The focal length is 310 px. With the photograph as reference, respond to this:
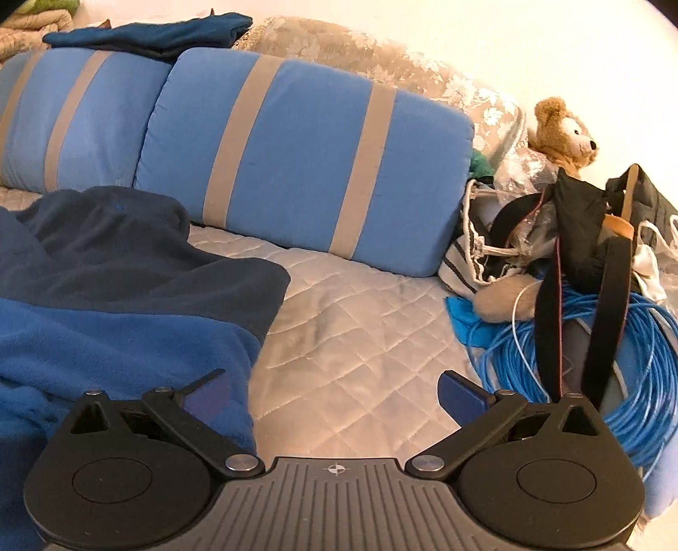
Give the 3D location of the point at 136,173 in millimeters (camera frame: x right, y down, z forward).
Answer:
(-361, -221, 463)

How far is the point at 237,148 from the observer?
456 mm

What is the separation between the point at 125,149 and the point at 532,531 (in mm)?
655

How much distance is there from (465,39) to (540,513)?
3.319ft

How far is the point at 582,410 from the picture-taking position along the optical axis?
2.64 inches

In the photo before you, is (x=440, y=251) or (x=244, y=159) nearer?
(x=244, y=159)

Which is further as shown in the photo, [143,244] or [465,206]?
[465,206]

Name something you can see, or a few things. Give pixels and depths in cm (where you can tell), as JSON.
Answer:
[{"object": "teddy bear", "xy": [563, 131], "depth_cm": 60.0}, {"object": "folded navy garment", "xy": [161, 33]}]

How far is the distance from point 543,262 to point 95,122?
843mm

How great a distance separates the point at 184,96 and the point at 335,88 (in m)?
0.26

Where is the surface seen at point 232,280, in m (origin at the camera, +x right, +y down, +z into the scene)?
(-0.098, -0.015, 0.293)

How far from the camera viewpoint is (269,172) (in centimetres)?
47.2

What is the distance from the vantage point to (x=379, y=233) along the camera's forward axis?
0.52 metres

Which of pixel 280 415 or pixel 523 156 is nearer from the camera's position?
pixel 280 415

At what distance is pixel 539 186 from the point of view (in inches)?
19.28

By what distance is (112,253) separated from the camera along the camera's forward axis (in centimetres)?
31.0

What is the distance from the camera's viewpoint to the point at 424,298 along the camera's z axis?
509mm

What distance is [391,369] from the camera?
34.1 cm
